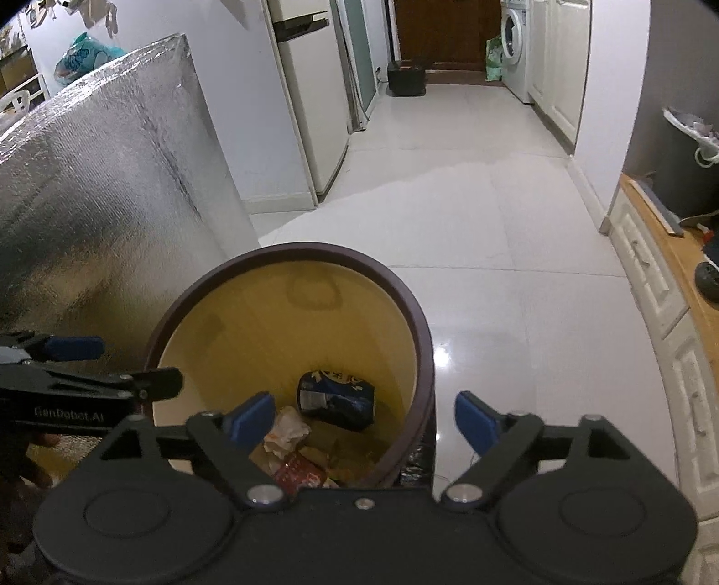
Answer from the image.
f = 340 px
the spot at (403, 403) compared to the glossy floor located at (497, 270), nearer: the spot at (403, 403)
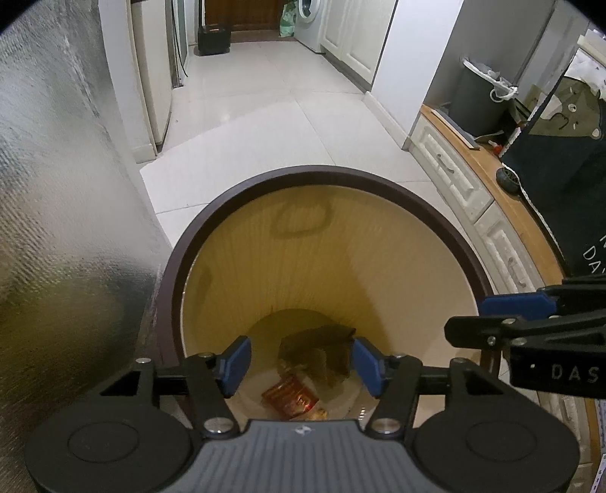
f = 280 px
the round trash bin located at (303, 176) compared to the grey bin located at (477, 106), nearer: the round trash bin
